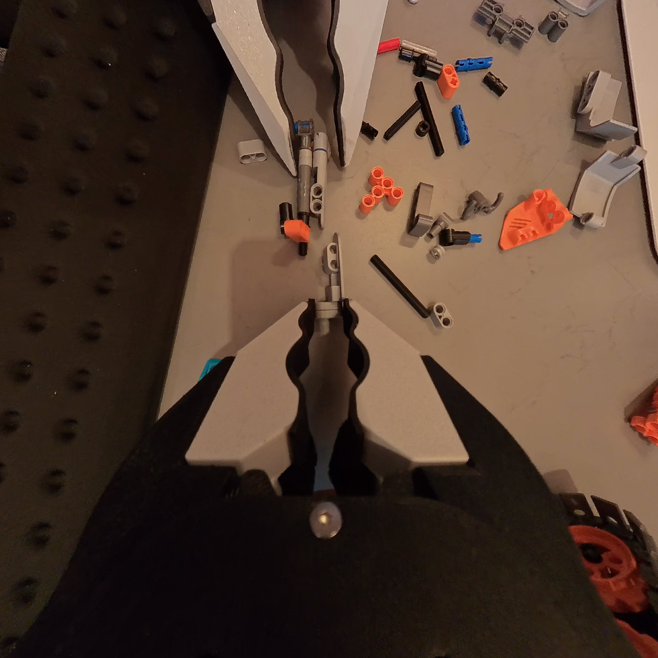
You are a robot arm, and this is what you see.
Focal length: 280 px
Measured from the camera, the closer of the spot at pixel [164, 204] and the spot at pixel [541, 71] is the spot at pixel [164, 204].
The z-distance from the camera to the spot at pixel [163, 60] is 0.138 m.
In this image, the depth of the spot at pixel [653, 534] is roughly 0.165 m.
